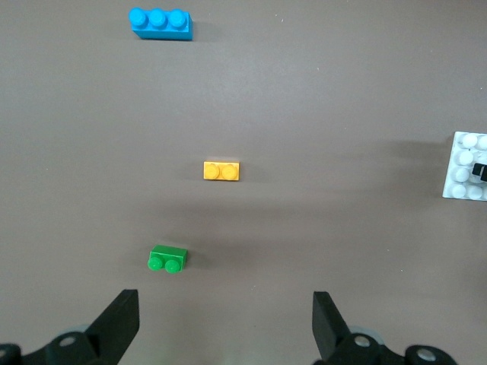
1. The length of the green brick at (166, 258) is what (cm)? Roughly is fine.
Around 6 cm
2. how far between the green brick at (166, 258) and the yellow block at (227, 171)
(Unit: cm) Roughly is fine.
Around 20 cm
